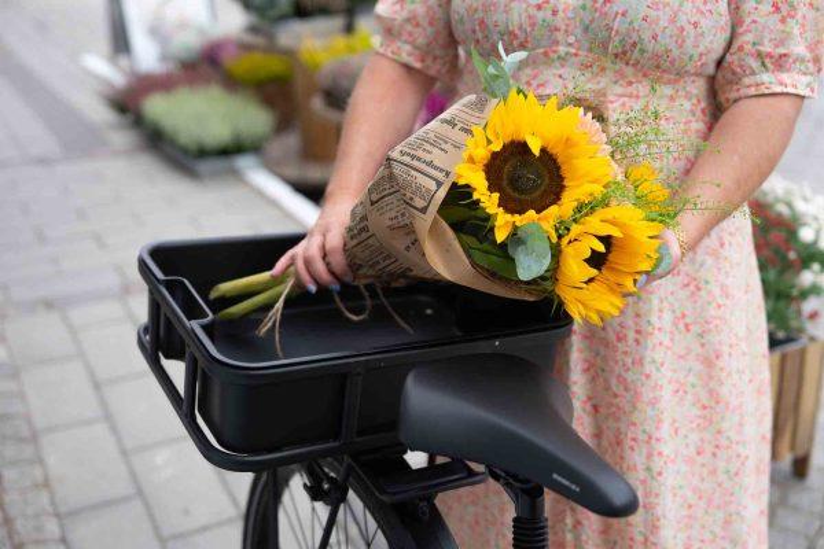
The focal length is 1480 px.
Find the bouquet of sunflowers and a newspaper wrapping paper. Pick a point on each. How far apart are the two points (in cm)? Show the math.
Bouquet of sunflowers: pixel (510, 205), depth ≈ 129.4 cm
Newspaper wrapping paper: pixel (412, 210), depth ≈ 132.7 cm
Gap in the image plane ≈ 8.6 cm
Depth gap = 132.7 - 129.4 = 3.3 cm
Total distance = √(gap in the image plane² + depth gap²) = √(8.6² + 3.3²) = 9.2 cm
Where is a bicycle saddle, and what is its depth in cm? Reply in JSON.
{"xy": [508, 426], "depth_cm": 127.2}
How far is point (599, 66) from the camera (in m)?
1.615
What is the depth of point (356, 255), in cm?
146.2
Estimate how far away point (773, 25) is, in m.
1.546
